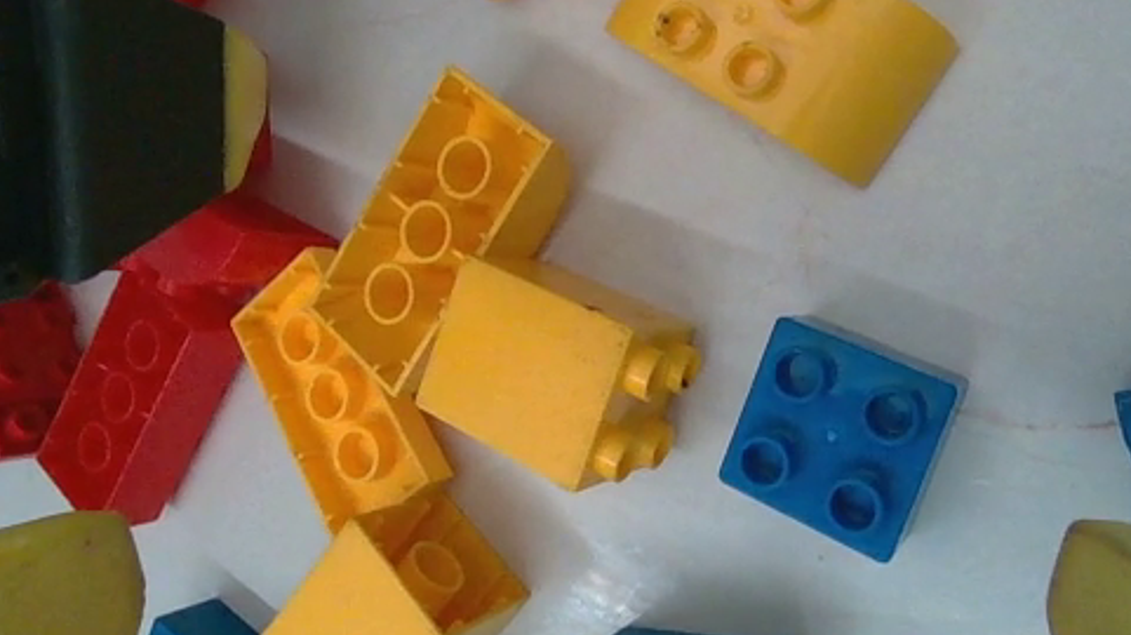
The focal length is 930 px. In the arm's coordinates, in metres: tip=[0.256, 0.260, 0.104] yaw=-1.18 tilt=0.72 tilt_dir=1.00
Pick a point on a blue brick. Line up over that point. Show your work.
Blue brick: at (840, 431)
Spot straight below the gripper: (780, 472)
Error right in the image ≈ 0.009 m
Error up in the image ≈ 0.007 m
Image right, in the arm's axes = (cos(yaw), sin(yaw)) = (cos(-1.18), sin(-1.18)) = (0.381, -0.925)
Image up, in the arm's axes = (-sin(yaw), cos(yaw)) = (0.925, 0.381)
Move = error right × image right + error up × image up = 0.009 × (0.381, -0.925) + 0.007 × (0.925, 0.381) = (0.010, -0.006) m
Goal = tip + move = (0.256, 0.260) + (0.010, -0.006) = (0.266, 0.254) m
Length of the move = √(0.010² + (-0.006)²) = 0.012 m
Lined up before the move (within 0.02 m)? 0.012 < 0.02, so yes
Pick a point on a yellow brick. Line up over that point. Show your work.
Yellow brick: at (779, 31)
Spot straight below the gripper: (780, 472)
Error right in the image ≈ 0.000 m
Error up in the image ≈ 0.077 m
Image right, in the arm's axes = (cos(yaw), sin(yaw)) = (cos(-1.18), sin(-1.18)) = (0.381, -0.925)
Image up, in the arm's axes = (-sin(yaw), cos(yaw)) = (0.925, 0.381)
Move = error right × image right + error up × image up = 0.000 × (0.381, -0.925) + 0.077 × (0.925, 0.381) = (0.071, 0.029) m
Goal = tip + move = (0.256, 0.260) + (0.071, 0.029) = (0.327, 0.289) m
Length of the move = √(0.071² + 0.029²) = 0.077 m
Lined up before the move (within 0.02 m)? 0.077 ≥ 0.02, so no
